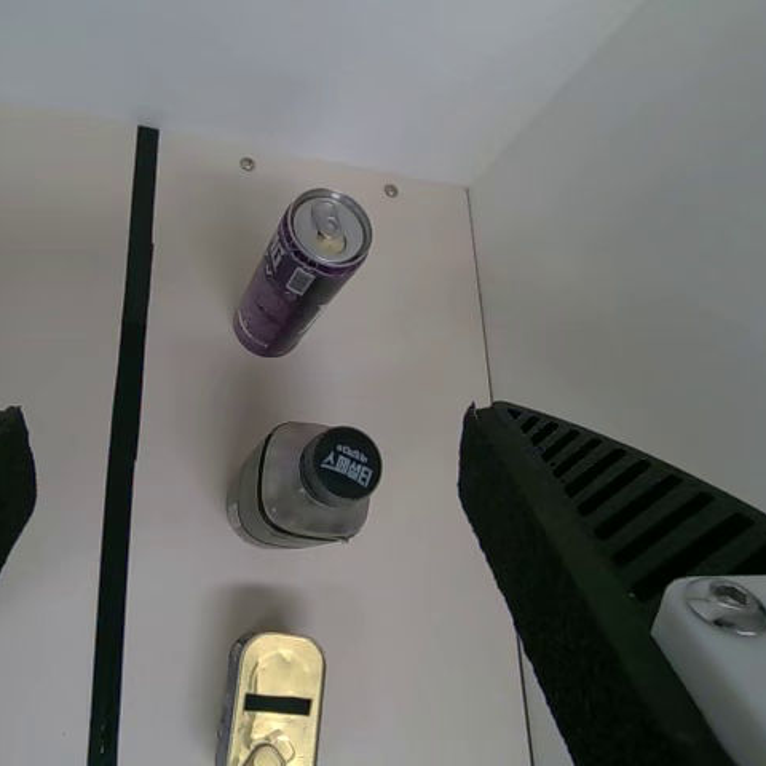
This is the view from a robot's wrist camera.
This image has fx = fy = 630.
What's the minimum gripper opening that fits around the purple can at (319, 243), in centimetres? 5.2 cm
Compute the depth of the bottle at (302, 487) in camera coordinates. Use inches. 13.0 in
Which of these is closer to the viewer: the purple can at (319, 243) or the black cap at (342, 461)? the black cap
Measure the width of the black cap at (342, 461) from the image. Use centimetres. 4.1 cm
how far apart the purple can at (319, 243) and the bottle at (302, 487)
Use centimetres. 14.6 cm
